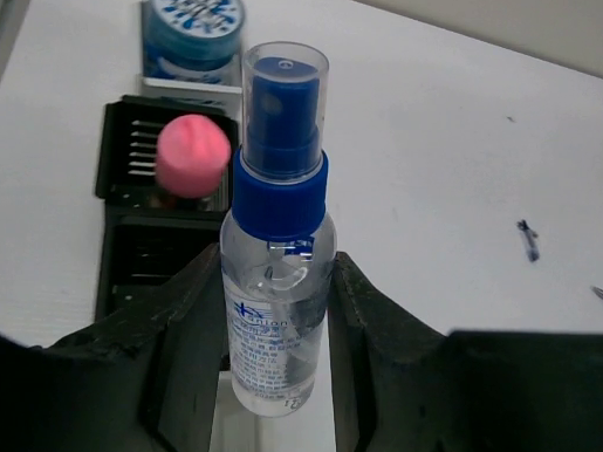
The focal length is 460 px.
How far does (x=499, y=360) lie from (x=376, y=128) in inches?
19.45

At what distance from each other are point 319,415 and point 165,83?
0.867 ft

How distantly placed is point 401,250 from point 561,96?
430 millimetres

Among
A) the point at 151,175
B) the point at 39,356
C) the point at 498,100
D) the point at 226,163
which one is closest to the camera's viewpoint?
the point at 39,356

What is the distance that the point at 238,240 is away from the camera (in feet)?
0.382

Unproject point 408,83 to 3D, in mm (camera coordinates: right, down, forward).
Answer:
(131, -175, 561)

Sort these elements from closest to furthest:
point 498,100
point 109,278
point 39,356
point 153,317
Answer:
point 39,356 < point 153,317 < point 109,278 < point 498,100

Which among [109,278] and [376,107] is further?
[376,107]

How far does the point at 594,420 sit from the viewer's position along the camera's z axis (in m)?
0.031

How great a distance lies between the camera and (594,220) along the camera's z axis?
1.887ft

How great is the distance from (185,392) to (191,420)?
0.035 feet

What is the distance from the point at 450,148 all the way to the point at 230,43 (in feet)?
1.069

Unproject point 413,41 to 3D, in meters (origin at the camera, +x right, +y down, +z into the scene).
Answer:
(0.150, -0.246, 0.605)

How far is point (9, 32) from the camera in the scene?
418 millimetres

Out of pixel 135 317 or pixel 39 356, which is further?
pixel 135 317

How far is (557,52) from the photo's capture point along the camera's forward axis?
697mm

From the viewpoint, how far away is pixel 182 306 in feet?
0.314

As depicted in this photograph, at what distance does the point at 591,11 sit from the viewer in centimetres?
63.1

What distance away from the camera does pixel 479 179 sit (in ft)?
1.743

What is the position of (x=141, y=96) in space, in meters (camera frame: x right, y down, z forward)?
(-0.103, -0.083, 0.291)

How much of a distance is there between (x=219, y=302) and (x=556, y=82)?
736 millimetres

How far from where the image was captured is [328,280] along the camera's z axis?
0.133m

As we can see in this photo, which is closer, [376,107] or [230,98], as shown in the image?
[230,98]
